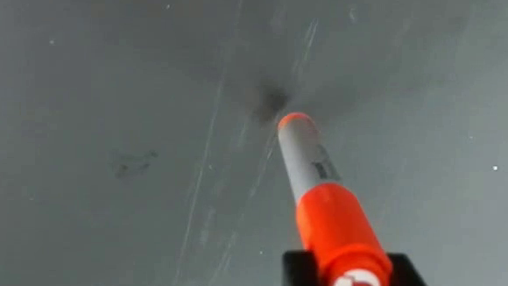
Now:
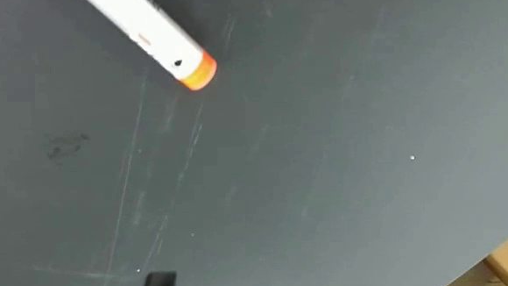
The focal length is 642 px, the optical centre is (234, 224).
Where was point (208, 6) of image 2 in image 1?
[289, 12]
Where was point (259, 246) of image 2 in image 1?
hidden
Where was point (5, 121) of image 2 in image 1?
[72, 139]
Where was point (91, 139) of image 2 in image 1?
[160, 156]
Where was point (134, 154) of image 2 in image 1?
[204, 171]
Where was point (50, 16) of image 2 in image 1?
[123, 27]
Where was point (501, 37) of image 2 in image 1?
out of view
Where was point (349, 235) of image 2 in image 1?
[423, 250]
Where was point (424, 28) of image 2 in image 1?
out of view
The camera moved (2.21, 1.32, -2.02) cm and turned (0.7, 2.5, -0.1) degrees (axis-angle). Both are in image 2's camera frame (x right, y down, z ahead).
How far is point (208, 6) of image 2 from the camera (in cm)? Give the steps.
In image 1: (289, 12)
Lens distortion: small
Without the rotation = (289, 12) rotated by (-0.7, -2.5, 0.1) degrees = (261, 21)
Disparity in x = 261 − 208 = 53 px
Pixels from centre = 261 − 234 = 27 px
Depth = (focal length × move right − pixels from centre × move ahead) / disparity = (642 × 2.21 − 27 × (-2.02)) / 53 = (1418.82 − (-54.54)) / 53 = 1473.36 / 53 = 27.8 cm
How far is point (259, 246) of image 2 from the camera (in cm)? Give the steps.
In image 1: hidden, so can't triangulate
Depth ≈ 37.5 cm
